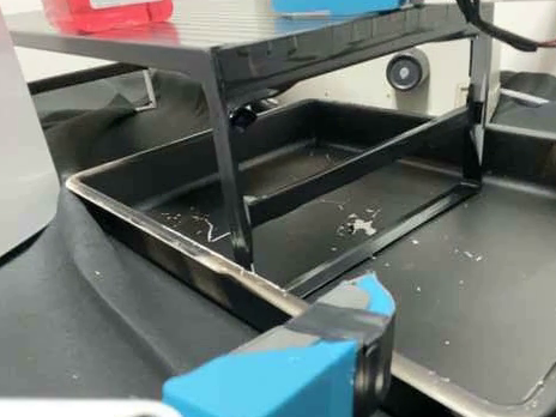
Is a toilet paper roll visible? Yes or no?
no

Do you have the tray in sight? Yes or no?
yes

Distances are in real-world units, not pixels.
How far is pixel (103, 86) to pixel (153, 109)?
~11.0 centimetres

